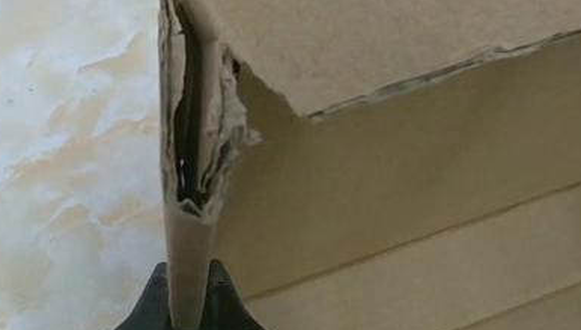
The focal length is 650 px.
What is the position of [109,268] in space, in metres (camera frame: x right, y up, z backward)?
(-0.059, -0.034, -0.205)

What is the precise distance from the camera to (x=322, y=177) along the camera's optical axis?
0.523 ft

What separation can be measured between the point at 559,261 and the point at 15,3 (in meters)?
0.212

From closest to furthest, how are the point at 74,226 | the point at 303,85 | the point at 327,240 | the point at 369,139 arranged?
the point at 303,85 → the point at 369,139 → the point at 327,240 → the point at 74,226

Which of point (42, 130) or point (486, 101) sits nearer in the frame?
point (486, 101)

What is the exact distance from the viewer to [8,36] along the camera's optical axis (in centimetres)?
23.4

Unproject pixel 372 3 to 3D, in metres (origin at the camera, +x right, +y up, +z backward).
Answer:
(0.011, 0.023, -0.098)

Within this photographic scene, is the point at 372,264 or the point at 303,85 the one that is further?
the point at 372,264

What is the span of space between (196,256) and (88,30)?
164 millimetres

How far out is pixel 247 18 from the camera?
94 millimetres

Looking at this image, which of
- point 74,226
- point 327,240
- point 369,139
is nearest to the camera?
point 369,139

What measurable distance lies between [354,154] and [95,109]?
110 mm

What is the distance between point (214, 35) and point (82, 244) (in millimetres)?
137

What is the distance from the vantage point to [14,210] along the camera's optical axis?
0.208 metres

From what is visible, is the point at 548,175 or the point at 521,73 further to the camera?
the point at 548,175

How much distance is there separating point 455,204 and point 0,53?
167mm

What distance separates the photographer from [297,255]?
0.189 m

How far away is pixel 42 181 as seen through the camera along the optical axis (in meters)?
0.213

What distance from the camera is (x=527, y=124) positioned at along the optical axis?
0.594 feet

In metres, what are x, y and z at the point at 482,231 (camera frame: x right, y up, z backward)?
(0.061, -0.022, -0.220)

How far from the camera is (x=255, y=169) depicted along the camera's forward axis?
0.144 meters

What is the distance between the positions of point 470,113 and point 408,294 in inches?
2.71

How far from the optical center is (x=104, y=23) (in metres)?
0.241
